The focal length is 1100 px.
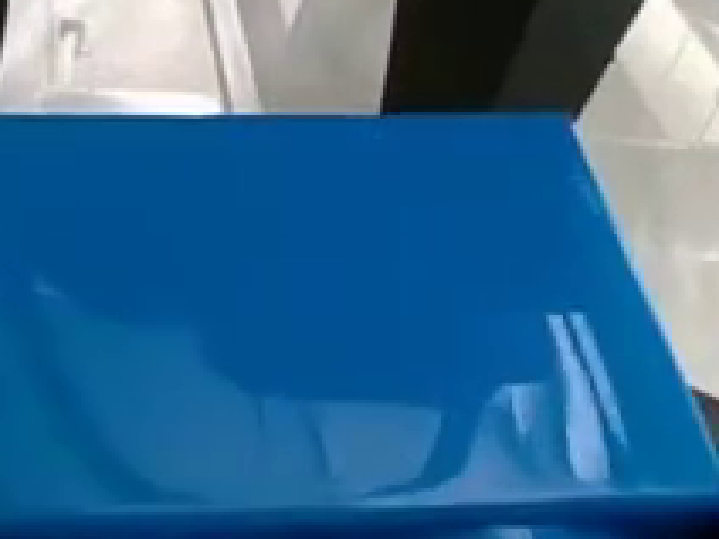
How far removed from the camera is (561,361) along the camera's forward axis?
0.084m

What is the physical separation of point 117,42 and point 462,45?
0.068 m

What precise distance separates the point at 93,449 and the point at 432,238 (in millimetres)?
33

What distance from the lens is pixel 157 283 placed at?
8.1cm

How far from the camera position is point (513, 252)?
0.296 feet

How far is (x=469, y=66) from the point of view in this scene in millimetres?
119

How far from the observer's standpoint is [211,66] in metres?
0.167

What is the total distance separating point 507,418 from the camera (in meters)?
0.080

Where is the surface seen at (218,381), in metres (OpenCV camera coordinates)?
(-0.010, 0.008, 0.077)

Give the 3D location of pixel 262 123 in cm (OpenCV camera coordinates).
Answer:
(-0.9, -1.3, 9.5)

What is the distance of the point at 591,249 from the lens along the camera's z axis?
0.301 ft

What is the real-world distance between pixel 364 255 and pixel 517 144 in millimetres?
20

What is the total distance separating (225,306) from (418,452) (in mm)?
17

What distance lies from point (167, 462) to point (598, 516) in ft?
0.095

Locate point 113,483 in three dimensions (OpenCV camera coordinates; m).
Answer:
(-0.016, 0.014, 0.070)

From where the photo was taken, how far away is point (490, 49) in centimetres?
11.8

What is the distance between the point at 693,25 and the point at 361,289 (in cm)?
14.3

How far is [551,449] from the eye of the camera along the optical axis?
0.079 m
